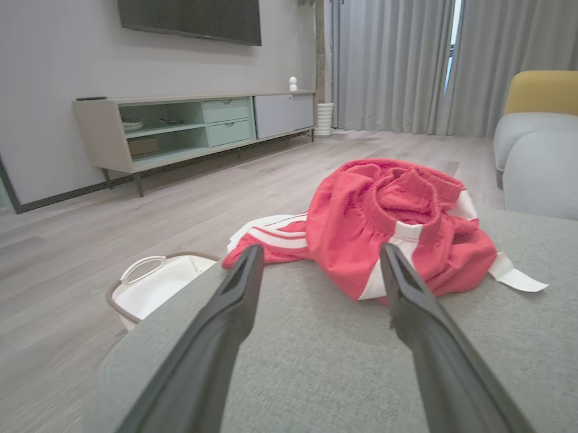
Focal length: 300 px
Operator: From the camera's point of view, is the low TV cabinet @ [194, 127] or the garment @ [392, 223] farther away?
A: the low TV cabinet
B: the garment
Robot: A
Operator: Find the depth of pixel [315, 150].
A: 2.7 m
B: 5.9 m
C: 1.2 m
Robot: A
Operator: What's the camera's distance to pixel [38, 347]?
A: 1.1 m
B: 0.7 m
Robot: B
Operator: what's the real distance the garment @ [392, 223] to the low TV cabinet @ [194, 127]
A: 1.9 m
B: 0.9 m
C: 0.2 m
D: 0.4 m
Robot: A
Operator: Compare pixel [68, 162] with pixel [325, 149]: which one is closer to the camera?
A: pixel [325, 149]
B: pixel [68, 162]
Robot: B
